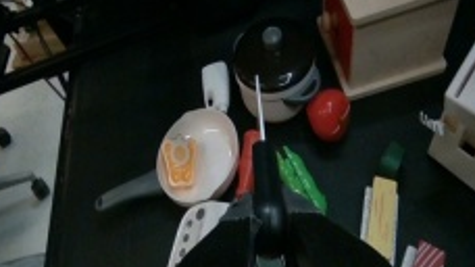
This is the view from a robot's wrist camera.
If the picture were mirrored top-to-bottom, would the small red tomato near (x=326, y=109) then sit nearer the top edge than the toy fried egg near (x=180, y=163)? no
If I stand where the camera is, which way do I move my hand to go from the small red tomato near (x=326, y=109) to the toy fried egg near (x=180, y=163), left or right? left
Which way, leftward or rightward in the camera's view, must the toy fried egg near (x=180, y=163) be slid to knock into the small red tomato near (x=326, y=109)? rightward
